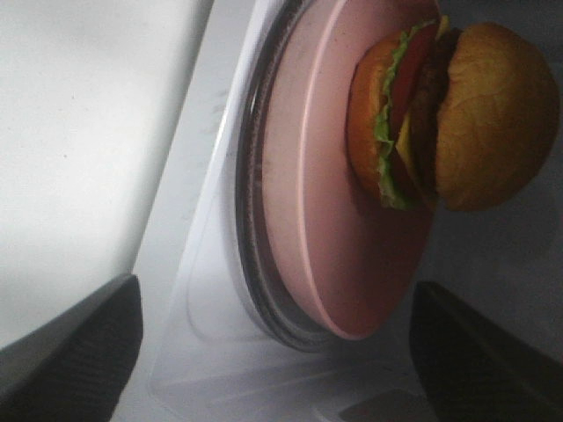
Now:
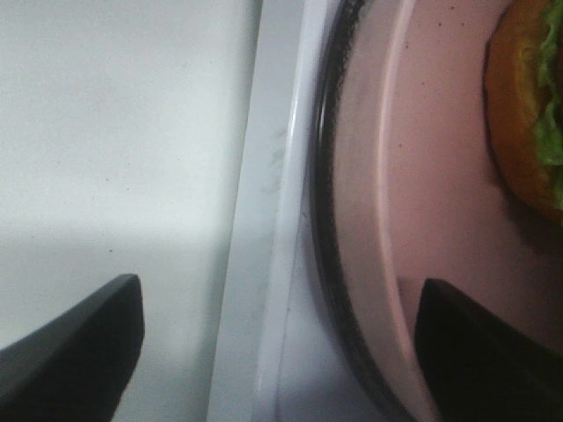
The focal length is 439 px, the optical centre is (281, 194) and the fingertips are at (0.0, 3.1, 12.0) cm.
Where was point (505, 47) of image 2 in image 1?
[367, 68]
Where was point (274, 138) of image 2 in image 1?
[216, 96]
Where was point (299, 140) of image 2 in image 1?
[236, 100]
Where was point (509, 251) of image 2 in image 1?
[344, 205]
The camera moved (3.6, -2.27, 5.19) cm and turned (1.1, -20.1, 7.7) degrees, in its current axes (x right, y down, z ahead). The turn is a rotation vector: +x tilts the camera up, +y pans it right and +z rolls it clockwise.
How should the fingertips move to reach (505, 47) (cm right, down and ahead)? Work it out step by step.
Same point in image 1: (367, 68)
Lens distortion: small, but the shift is too small to rely on once the turn is undone
Depth by eye ≈ 16.0 cm
Right of the camera ≈ 8.0 cm
Down from the camera ≈ -5.3 cm
From the fingertips = (right, down, depth) − fingertips = (8.0, -5.3, 16.0) − (0.0, 3.1, 12.0) = (8.0, -8.4, 4.0) cm
Between the fingers? no
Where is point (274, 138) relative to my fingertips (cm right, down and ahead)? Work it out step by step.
Same point in image 1: (216, 96)
Lens distortion: small
Without the rotation = (216, 96) rotated by (-1.1, 20.1, -7.7) degrees = (359, 104)
Disparity in x = 359 − 274 = 85 px
Pixels from centre = 359 − 281 = 78 px
Depth = (focal length × move right − pixels from centre × move ahead) / disparity = (439 × 3.6 − 78 × 5.19) / 85 = (1580.4 − 404.82) / 85 = 1175.58 / 85 = 13.8 cm
Right of the camera = (x − centre x) × depth / focal length = (274 − 281) × 13.8 / 439 = -0.2 cm
Down from the camera = (y − centre y) × depth / focal length = (138 − 194) × 13.8 / 439 = -1.8 cm
From the fingertips = (right, down, depth) − fingertips = (-0.2, -1.8, 13.8) − (0.0, 3.1, 12.0) = (-0.2, -4.9, 1.8) cm
Between the fingers? no
